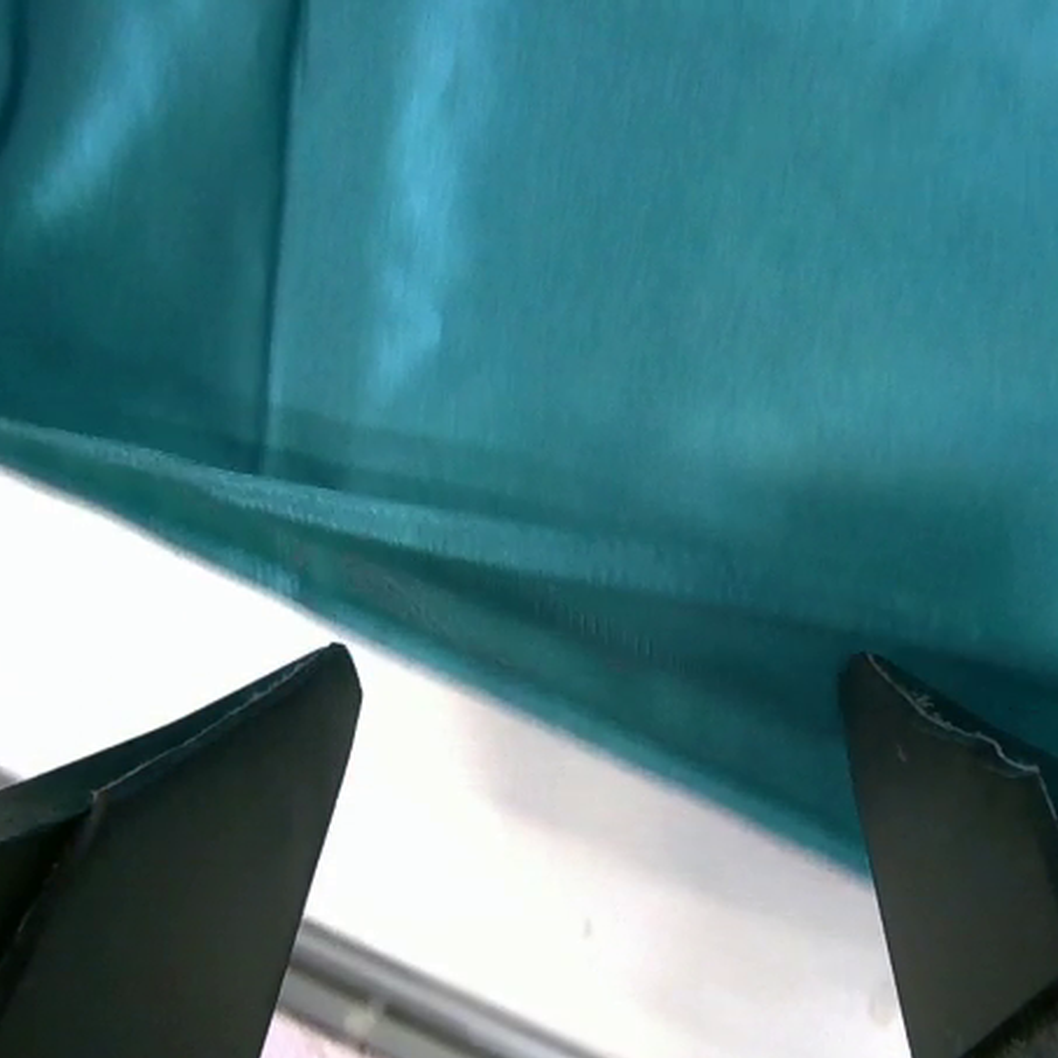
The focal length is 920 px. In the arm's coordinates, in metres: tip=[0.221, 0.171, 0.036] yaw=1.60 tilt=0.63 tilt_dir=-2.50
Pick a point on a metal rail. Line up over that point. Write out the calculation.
Metal rail: pixel (358, 993)
Spot straight below the gripper: (651, 620)
Error right in the picture ≈ -0.092 m
Error up in the picture ≈ -0.138 m
Picture right, in the arm's axes = (cos(yaw), sin(yaw)) = (cos(1.60), sin(1.60)) = (-0.029, 1.000)
Picture up, in the arm's axes = (-sin(yaw), cos(yaw)) = (-1.000, -0.029)
Move = error right · picture right + error up · picture up = -0.092 · (-0.029, 1.000) + (-0.138) · (-1.000, -0.029) = (0.141, -0.088) m
New position = tip + move = (0.221, 0.171) + (0.141, -0.088) = (0.362, 0.083) m
Distance to move = √(0.141² + (-0.088)²) = 0.166 m
Lined up before the move (within 0.02 m)? 0.166 ≥ 0.02, so no
